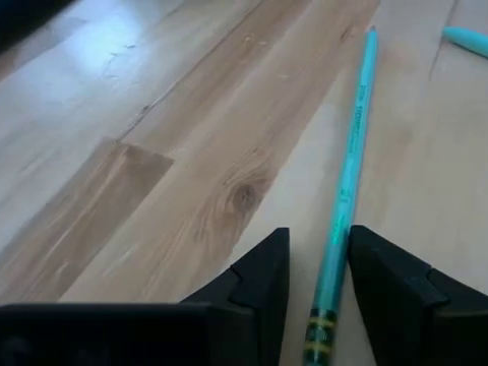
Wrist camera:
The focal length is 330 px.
How far should the end effector advance along its axis to be level with the thin teal pencil at (349, 193)? Answer in a sentence. -> I'd say 1.0 centimeters.
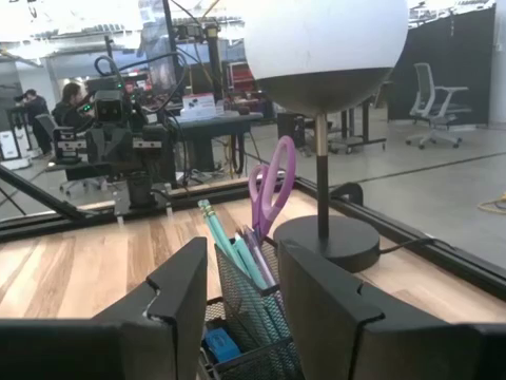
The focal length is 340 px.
How far should the end effector advance along its axis to be level with the teal pens at (231, 248)? Answer in a sentence. -> I'd say 19.5 centimeters.
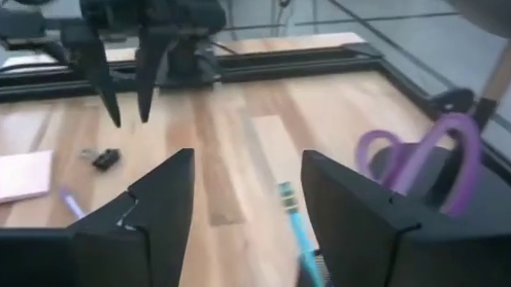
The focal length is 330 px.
How far should the end effector advance along its axis to be level with the black clip at (102, 157)? Answer in a sentence. -> I'd say 28.4 centimeters.
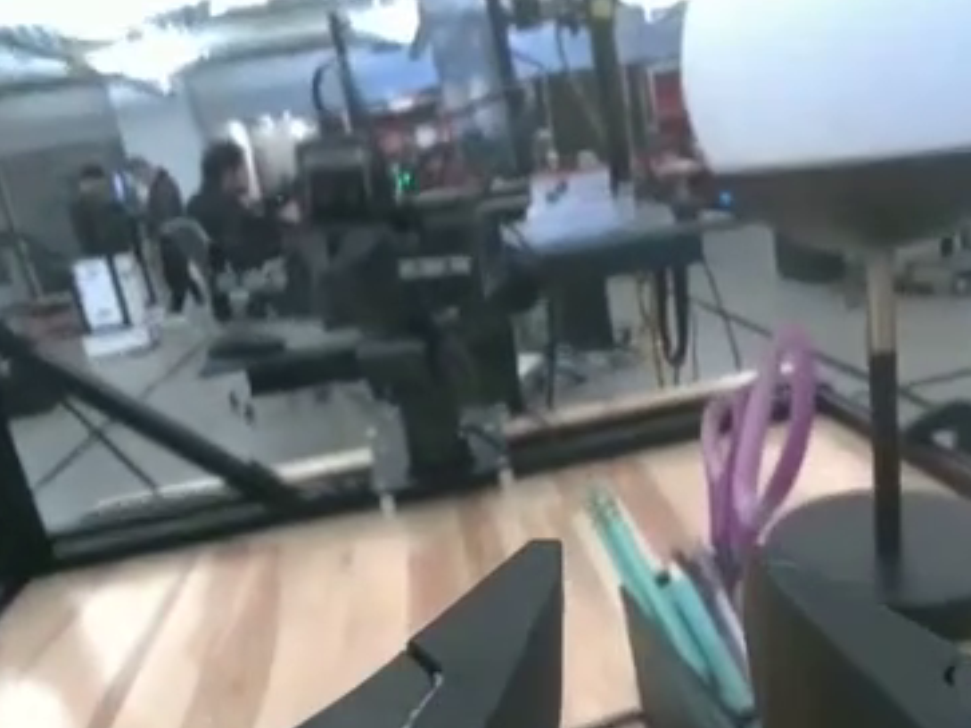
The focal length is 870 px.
How far should the end effector advance along its axis to be level with the pens at (656, 606)? Answer in a sentence. -> I'd say 20.5 centimeters.
